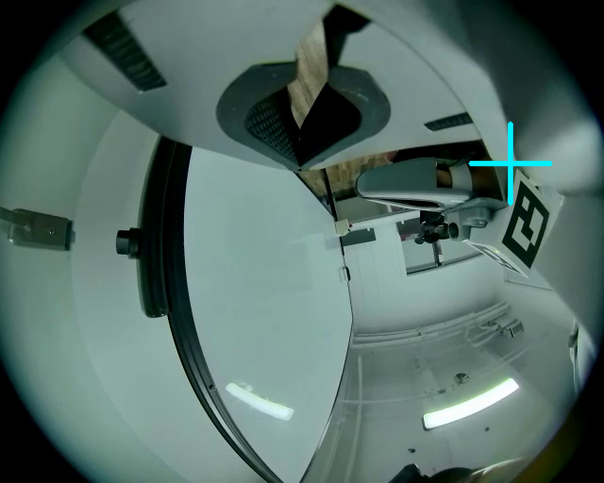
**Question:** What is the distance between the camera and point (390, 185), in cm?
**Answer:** 11 cm

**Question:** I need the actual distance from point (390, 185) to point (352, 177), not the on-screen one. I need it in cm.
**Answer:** 233 cm

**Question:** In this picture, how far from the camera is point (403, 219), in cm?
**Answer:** 212 cm

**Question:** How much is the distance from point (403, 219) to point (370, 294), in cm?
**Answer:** 146 cm

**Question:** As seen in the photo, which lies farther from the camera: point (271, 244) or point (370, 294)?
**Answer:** point (370, 294)

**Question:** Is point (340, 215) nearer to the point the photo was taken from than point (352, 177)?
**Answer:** no

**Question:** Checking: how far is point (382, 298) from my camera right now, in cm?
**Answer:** 228 cm

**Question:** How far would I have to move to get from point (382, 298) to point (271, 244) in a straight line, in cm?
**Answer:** 273 cm

